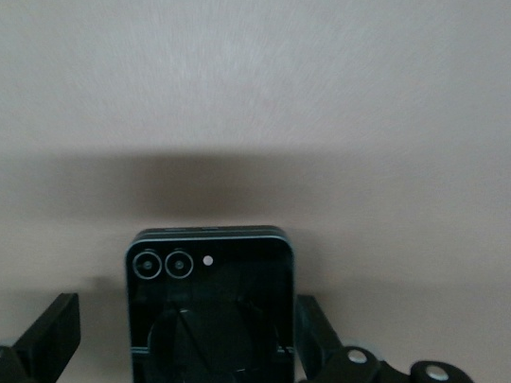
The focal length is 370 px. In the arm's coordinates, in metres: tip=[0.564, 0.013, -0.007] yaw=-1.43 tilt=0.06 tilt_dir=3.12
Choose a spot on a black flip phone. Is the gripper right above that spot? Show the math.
Black flip phone: at (210, 307)
Going straight down, the gripper lands at: (188, 303)
Error right in the picture ≈ 0.010 m
Error up in the picture ≈ 0.010 m
Picture right, in the arm's axes = (cos(yaw), sin(yaw)) = (cos(-1.43), sin(-1.43)) = (0.140, -0.990)
Picture up, in the arm's axes = (-sin(yaw), cos(yaw)) = (0.990, 0.140)
Move = error right × picture right + error up × picture up = 0.010 × (0.140, -0.990) + 0.010 × (0.990, 0.140) = (0.011, -0.009) m
Goal = tip + move = (0.564, 0.013) + (0.011, -0.009) = (0.575, 0.004) m
Distance to move = √(0.011² + (-0.009)²) = 0.014 m
Lined up (within 0.02 m)? 0.014 < 0.02, so yes
